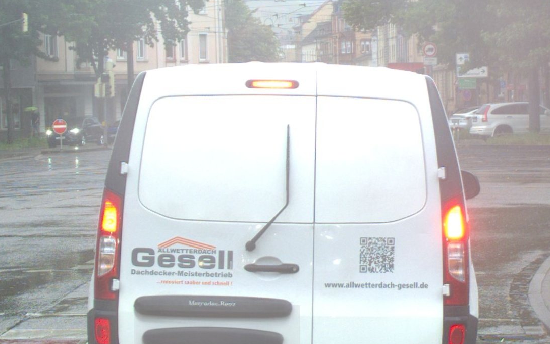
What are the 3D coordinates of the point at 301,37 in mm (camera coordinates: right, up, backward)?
(114, 574, -7406)

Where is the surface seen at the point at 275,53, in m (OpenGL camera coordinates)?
(0.00, 0.51, -7.47)

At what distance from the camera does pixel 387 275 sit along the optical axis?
24.3 ft

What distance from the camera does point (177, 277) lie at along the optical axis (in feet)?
24.6

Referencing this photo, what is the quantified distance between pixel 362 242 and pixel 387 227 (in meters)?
0.13

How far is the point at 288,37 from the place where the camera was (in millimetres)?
7469

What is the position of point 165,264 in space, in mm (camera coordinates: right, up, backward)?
(-470, -396, -7436)

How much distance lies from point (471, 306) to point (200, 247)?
1198mm

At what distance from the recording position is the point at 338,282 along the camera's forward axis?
24.4 feet

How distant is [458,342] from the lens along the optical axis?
7242 millimetres

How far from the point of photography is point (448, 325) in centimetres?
743

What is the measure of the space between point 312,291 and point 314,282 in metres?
0.05

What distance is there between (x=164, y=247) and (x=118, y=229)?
0.26 m

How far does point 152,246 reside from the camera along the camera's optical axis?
7.48 meters

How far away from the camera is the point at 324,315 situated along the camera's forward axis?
742 centimetres

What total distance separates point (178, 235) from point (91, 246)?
383 millimetres

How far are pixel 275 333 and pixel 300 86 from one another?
3.50ft

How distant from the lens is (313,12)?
7432mm
